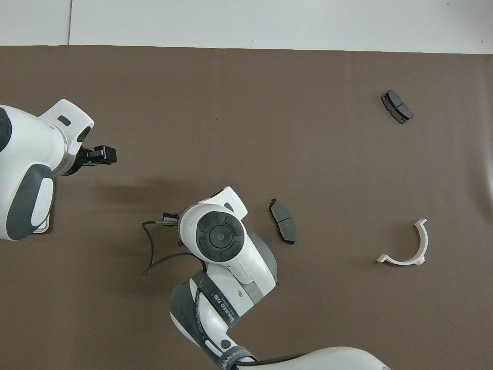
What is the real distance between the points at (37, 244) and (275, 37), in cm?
80.3
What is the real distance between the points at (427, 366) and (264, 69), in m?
0.824
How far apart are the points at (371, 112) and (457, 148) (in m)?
0.233
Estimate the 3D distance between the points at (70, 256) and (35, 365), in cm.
25.4
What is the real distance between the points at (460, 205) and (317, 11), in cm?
62.7
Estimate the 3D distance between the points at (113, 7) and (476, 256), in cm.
112.3
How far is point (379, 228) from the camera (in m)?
0.864
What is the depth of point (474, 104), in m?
0.916
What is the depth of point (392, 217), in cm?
87.4
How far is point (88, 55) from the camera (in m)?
0.924
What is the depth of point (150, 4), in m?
0.951
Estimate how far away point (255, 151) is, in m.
0.894
